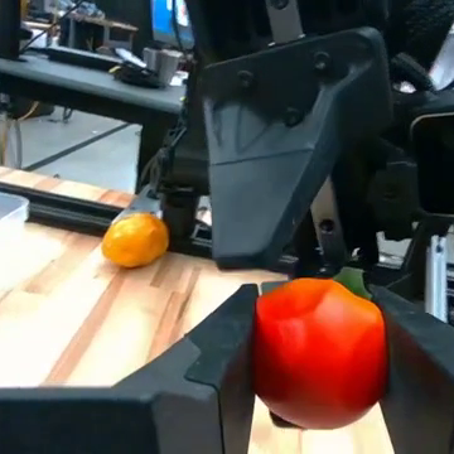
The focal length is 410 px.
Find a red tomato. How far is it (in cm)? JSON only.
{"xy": [318, 338], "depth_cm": 8.3}
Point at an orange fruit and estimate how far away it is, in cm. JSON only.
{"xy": [136, 237], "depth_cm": 50.5}
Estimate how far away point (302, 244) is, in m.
0.18
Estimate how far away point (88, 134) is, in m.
3.95
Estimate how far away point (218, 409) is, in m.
0.06
